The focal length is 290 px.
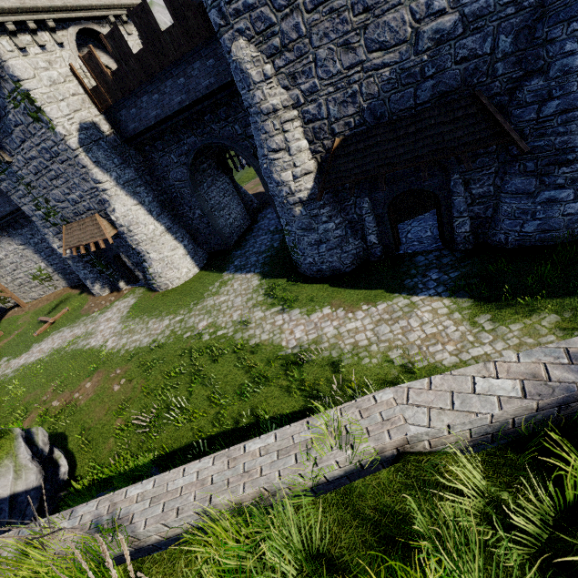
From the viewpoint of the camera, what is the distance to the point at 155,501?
3105 mm

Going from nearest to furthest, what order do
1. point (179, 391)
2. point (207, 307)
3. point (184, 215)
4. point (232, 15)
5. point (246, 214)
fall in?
1. point (232, 15)
2. point (179, 391)
3. point (207, 307)
4. point (184, 215)
5. point (246, 214)

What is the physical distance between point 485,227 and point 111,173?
60.4 ft

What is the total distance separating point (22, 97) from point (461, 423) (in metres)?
20.9

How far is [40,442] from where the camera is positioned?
9.20 meters

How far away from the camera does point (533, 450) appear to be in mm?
2491

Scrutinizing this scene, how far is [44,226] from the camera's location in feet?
68.8

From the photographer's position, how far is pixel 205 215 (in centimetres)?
1947

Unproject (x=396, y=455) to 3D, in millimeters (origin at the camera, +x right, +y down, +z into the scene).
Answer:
(1036, 1604, 2800)

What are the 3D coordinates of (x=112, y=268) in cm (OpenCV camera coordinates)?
(-1348, -160, 2228)

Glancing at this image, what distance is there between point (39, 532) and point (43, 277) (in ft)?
105

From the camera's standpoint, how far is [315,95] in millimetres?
9744

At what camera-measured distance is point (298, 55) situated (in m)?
9.18

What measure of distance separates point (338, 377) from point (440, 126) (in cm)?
825

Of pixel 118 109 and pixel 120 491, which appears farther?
pixel 118 109

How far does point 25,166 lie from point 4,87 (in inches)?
176

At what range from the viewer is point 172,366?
42.7 feet

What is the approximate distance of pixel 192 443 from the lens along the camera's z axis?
9.43m

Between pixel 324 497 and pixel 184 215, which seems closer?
pixel 324 497

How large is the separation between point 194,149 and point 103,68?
5221 millimetres

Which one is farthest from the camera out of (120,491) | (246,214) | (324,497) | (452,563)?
(246,214)

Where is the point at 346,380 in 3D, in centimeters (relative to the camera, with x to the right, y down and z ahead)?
(178, 284, 898)

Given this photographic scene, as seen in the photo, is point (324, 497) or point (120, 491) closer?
point (324, 497)
